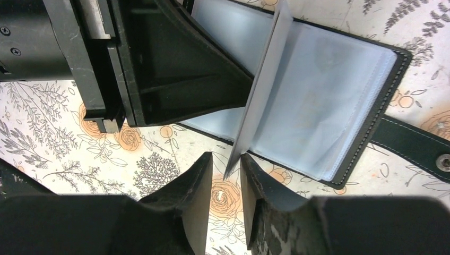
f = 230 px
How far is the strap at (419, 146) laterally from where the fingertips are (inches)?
right 5.2 in

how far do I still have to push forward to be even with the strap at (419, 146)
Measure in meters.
~0.009 m

